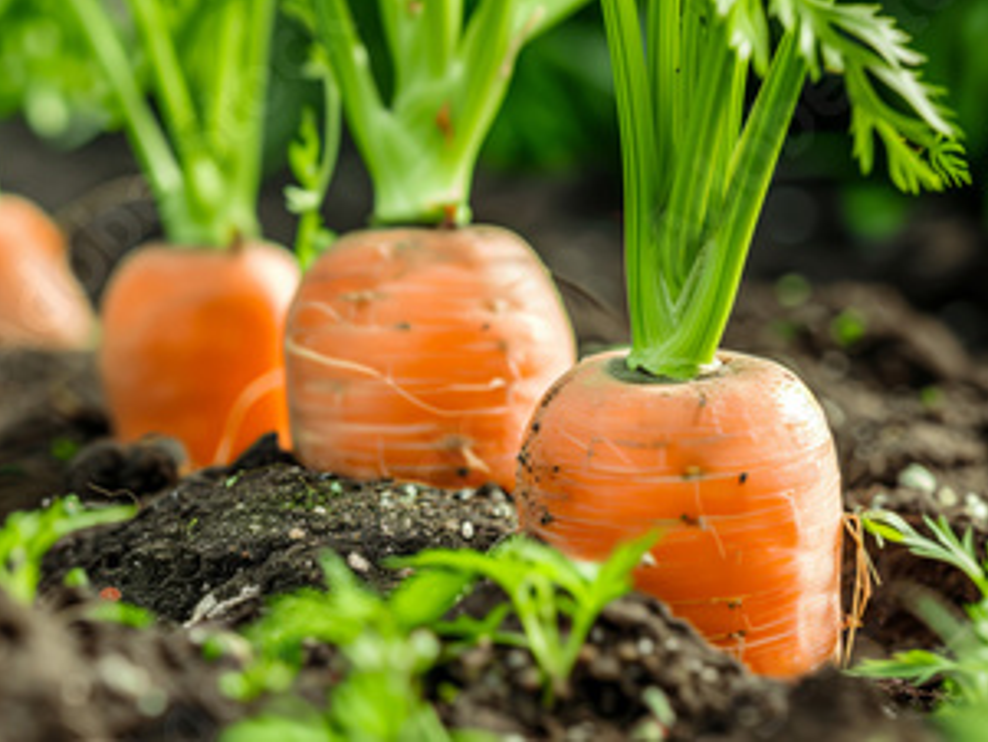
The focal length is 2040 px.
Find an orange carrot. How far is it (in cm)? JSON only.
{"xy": [700, 497], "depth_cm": 28.3}
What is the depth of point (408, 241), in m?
0.346
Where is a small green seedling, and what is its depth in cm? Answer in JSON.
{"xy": [539, 599], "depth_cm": 24.9}
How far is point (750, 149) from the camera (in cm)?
28.3
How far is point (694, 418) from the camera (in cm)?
28.4
